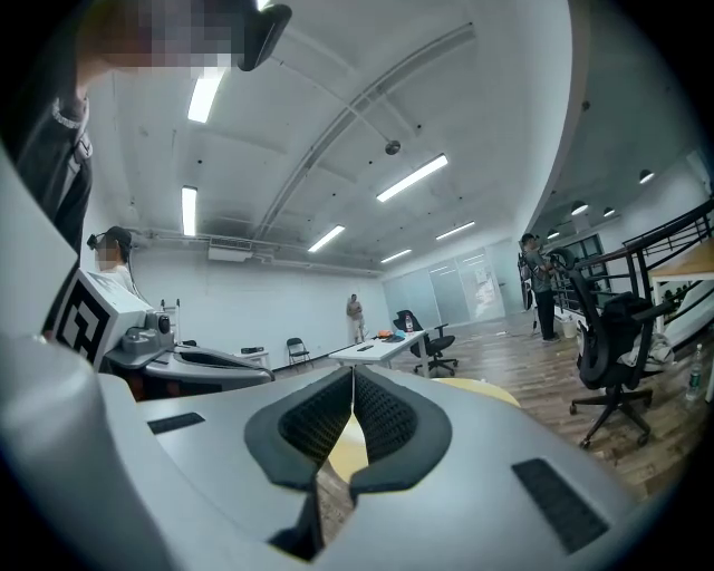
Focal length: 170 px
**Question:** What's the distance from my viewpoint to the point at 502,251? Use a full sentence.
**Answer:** The z-distance from the camera to the point at 502,251 is 4.33 metres.

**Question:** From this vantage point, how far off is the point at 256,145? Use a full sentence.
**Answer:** The camera sees the point at 256,145 at a depth of 1.73 metres.

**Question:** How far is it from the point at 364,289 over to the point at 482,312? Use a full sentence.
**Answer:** The point at 482,312 lies at a distance from the point at 364,289 of about 4.37 metres.

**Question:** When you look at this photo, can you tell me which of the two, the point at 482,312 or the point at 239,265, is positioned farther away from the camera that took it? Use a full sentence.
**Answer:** Between the point at 482,312 and the point at 239,265, the one lying at greater depth is the point at 482,312.

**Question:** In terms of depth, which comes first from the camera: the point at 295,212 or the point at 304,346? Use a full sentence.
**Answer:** Weighing the point at 295,212 against the point at 304,346 for camera distance, the nearer is the point at 295,212.

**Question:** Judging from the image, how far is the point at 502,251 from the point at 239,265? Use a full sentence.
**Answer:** The 3D distance between the point at 502,251 and the point at 239,265 comes to 7.69 metres.

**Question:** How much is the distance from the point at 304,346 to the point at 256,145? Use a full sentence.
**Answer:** A straight line from the point at 304,346 to the point at 256,145 would be 4.52 metres long.

